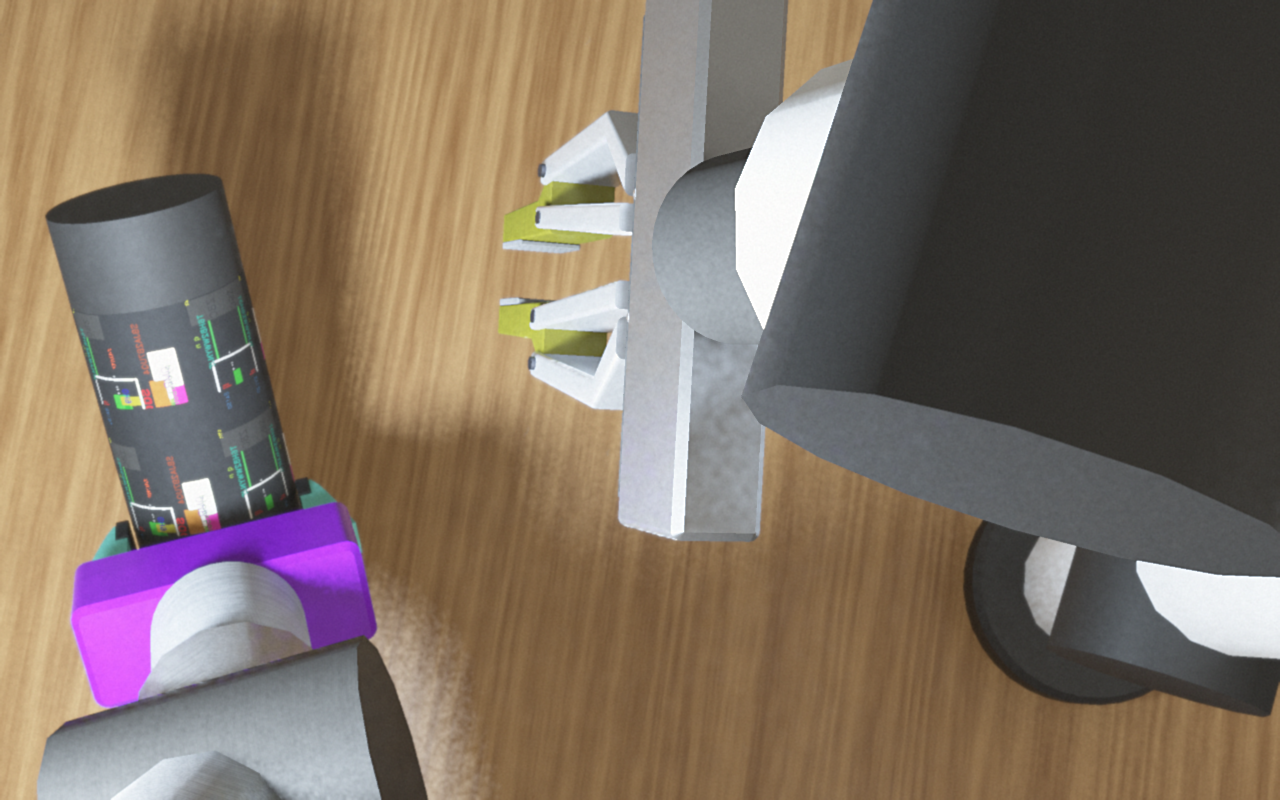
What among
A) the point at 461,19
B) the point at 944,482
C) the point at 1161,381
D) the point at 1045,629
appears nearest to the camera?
the point at 1161,381

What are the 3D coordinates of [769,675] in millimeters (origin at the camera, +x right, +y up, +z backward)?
(70, -149, -889)

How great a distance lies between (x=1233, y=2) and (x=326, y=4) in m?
0.78

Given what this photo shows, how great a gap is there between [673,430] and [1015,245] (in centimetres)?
19.0

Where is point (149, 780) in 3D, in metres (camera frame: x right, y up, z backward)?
(-0.144, -0.111, -0.482)

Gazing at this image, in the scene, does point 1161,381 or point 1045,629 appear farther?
point 1045,629

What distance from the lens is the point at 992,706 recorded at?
886 mm

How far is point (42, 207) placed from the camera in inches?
36.81

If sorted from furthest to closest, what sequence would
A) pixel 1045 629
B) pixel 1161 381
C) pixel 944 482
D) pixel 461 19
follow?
pixel 461 19
pixel 1045 629
pixel 944 482
pixel 1161 381

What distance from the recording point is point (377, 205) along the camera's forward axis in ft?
3.06

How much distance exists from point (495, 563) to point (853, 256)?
665 mm

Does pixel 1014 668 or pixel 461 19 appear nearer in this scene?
pixel 1014 668

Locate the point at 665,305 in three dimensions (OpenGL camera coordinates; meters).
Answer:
(0.007, 0.025, -0.428)

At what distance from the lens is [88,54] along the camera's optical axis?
0.95 m

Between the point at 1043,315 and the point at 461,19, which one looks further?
the point at 461,19

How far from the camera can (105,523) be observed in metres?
0.91

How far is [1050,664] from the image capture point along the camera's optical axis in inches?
33.64

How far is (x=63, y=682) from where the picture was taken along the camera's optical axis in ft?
2.93

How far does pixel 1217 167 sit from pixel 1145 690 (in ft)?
2.19

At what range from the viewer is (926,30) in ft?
0.85

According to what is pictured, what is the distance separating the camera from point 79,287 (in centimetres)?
69.9

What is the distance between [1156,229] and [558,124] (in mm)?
728

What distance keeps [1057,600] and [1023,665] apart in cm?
6.9
